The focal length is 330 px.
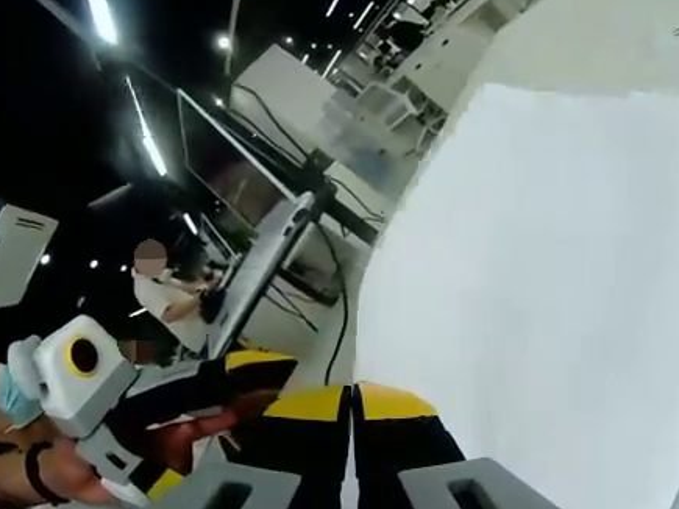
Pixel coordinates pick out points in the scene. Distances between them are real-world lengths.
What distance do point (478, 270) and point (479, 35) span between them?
8.174 feet

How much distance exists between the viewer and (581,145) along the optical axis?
219 millimetres

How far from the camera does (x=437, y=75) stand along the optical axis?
224.8 centimetres

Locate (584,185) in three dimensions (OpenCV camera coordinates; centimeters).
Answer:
(18.5, -5.1, 19.5)

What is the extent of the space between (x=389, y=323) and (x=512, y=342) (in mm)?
163

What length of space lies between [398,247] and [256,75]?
180.60 inches

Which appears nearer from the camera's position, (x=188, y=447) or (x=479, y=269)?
(x=188, y=447)

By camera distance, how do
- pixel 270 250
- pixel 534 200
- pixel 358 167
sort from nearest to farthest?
pixel 534 200
pixel 270 250
pixel 358 167

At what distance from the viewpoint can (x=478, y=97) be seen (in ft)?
1.75

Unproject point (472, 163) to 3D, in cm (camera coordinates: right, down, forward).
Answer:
(17.5, -12.0, 39.9)

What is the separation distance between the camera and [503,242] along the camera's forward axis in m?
0.25

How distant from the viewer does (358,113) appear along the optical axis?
3.34m

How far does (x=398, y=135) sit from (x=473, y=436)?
11.173ft

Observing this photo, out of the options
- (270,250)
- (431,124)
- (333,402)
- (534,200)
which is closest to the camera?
(333,402)

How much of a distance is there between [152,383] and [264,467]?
17.6cm

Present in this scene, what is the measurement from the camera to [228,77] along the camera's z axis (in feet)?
13.07

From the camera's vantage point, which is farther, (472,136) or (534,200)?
(472,136)

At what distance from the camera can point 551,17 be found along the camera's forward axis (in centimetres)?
43.2

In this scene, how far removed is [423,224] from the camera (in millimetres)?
416

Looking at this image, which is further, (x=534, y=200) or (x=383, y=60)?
(x=383, y=60)

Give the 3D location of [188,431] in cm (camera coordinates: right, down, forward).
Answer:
(-10.6, 12.5, 19.1)

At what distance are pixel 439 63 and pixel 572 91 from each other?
7.597 feet

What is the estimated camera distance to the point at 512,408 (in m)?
0.15
